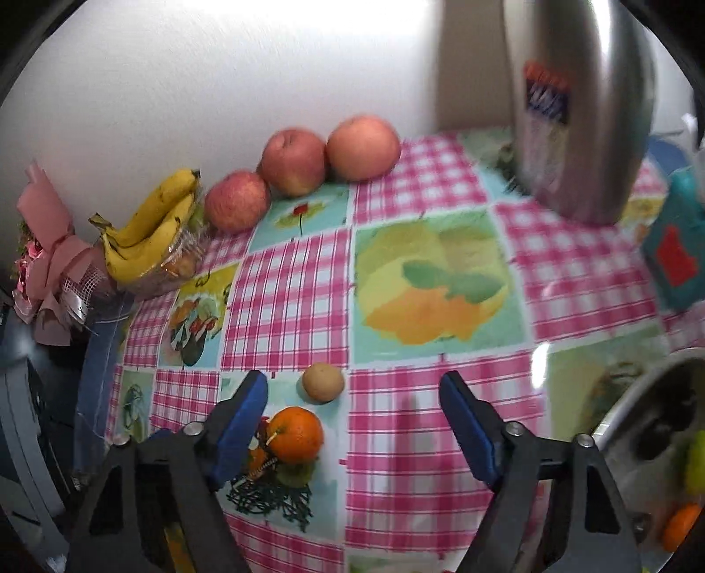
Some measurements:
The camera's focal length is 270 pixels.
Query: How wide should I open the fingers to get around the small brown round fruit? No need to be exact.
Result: 3 cm.
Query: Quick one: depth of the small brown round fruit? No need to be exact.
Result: 16 cm.
